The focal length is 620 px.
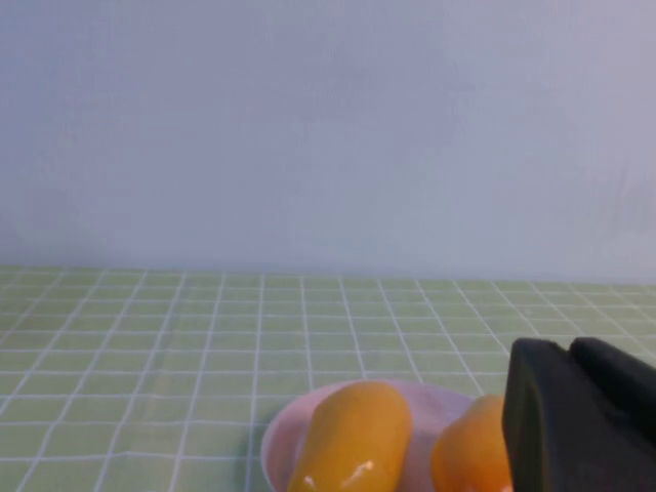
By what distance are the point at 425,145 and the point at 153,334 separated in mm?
372

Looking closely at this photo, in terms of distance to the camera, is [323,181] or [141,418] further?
[323,181]

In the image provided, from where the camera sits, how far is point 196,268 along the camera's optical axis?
774 mm

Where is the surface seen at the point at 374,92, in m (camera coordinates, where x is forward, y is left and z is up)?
(0.697, -0.057, 0.182)

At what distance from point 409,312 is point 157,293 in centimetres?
29.1

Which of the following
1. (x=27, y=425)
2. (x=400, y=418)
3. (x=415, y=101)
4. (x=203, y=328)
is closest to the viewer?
(x=400, y=418)

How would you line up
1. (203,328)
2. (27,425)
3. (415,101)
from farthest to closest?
(415,101), (203,328), (27,425)

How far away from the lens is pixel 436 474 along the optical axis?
0.370 metres

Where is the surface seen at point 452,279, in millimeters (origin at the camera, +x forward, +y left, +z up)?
(792, -164, -32)

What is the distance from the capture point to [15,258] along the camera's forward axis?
0.757 meters

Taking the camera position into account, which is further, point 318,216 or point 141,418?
point 318,216

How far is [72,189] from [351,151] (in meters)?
0.328

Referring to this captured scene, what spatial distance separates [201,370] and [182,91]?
0.317m

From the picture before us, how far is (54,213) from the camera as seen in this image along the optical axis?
737mm

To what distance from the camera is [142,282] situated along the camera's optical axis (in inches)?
29.75

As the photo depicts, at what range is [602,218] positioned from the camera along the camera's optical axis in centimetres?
77.1

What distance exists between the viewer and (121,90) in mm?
685

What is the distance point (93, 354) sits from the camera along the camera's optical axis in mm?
577

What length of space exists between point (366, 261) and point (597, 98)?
32.6 cm

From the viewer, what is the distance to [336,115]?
2.314 ft

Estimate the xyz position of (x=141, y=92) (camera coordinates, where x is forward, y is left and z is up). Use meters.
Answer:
(0.686, 0.201, 0.178)

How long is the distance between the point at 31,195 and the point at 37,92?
120mm
